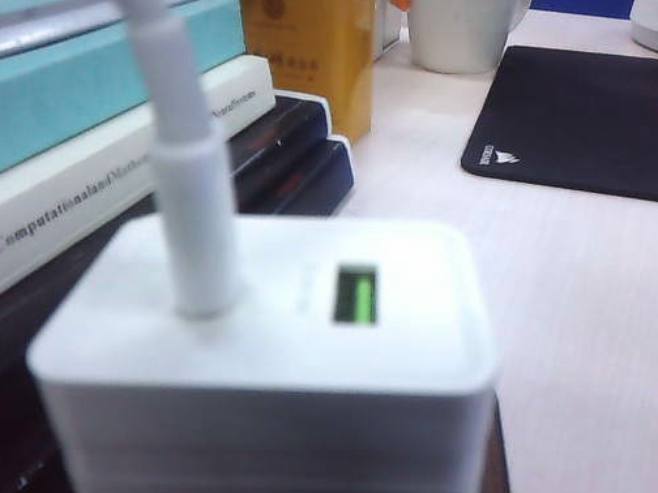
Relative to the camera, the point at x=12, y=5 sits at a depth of 22 cm.
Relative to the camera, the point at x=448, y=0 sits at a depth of 48 cm.
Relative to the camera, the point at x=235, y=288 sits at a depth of 6 cm.
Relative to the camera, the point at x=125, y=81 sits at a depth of 21 cm.
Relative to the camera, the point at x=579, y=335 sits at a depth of 22 cm.
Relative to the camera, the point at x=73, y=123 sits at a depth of 19 cm.
